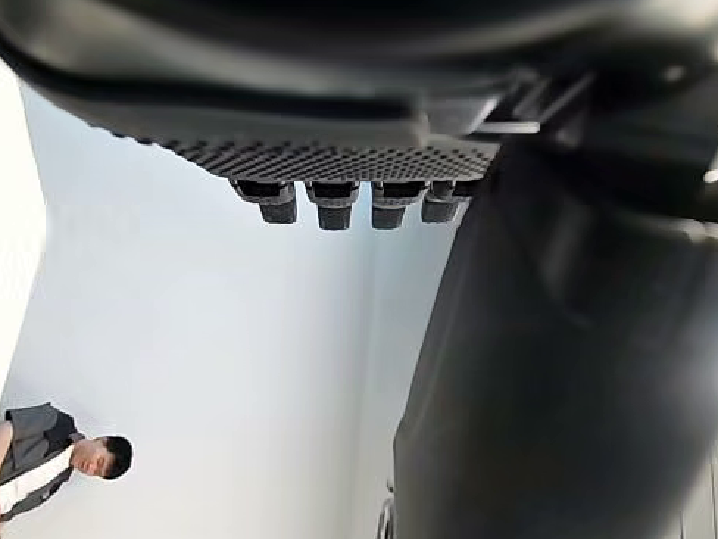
Given the spot at column 359, row 33 and the spot at column 246, row 152, return the one closer to the camera.
A. the spot at column 359, row 33
B. the spot at column 246, row 152
Answer: A
how about the spot at column 189, row 152, is it farther than 20 cm from the camera
A. No
B. Yes
Answer: A
Depth reading at the spot at column 474, row 358?
A. 8.5 cm
B. 5.9 cm
Answer: B
depth of the spot at column 459, row 304
A. 6.2 cm
B. 3.6 cm
C. 18.4 cm
D. 10.7 cm
Answer: A
Between the spot at column 459, row 304 and the spot at column 246, row 152, how far is it?
A. 6.1 cm
B. 8.9 cm
C. 4.1 cm
Answer: C
Please determine how far apart the spot at column 446, row 499 and the spot at column 474, row 358 are.
A. 4.4 cm
B. 2.2 cm
C. 1.1 cm
D. 8.8 cm
Answer: B
What depth does the camera see the spot at column 411, row 162 at?
A. 3.8 cm
B. 7.1 cm
Answer: B
